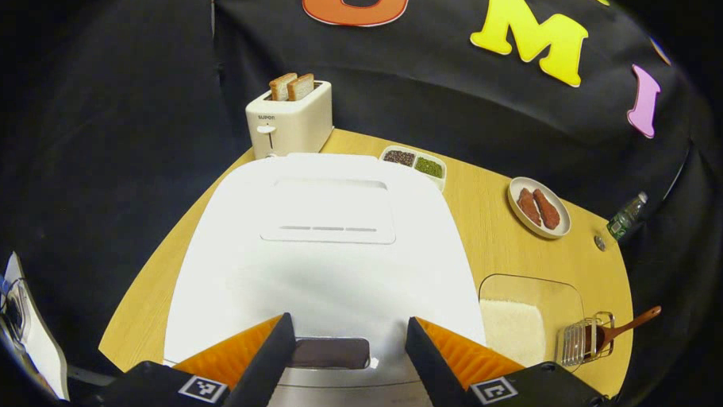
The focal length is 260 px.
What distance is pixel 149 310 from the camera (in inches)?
9.63

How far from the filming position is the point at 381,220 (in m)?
0.20

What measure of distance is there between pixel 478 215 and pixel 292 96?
0.45 meters

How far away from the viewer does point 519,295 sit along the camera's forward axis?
0.33 metres

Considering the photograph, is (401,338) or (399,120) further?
(399,120)

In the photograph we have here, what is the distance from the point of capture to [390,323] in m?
0.14

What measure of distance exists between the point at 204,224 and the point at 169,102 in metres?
0.60

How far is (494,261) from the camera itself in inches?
15.58

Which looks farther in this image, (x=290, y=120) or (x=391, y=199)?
(x=290, y=120)

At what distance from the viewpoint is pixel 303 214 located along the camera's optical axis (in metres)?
0.20

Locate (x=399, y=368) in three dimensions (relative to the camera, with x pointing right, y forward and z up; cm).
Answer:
(2.3, 12.0, -11.0)

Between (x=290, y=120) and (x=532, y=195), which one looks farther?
(x=532, y=195)

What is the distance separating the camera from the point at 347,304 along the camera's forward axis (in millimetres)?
150

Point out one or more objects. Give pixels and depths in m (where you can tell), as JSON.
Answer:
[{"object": "big white rice cooker", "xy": [327, 252], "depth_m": 0.177}, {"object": "clear chopstick holder", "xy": [585, 340]}, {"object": "brown wooden spoon", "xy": [624, 327]}]

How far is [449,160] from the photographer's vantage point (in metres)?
0.61

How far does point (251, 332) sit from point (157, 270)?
1.058ft

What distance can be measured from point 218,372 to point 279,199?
0.16m

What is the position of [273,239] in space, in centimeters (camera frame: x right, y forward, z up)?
(-6.6, 18.0, -3.0)
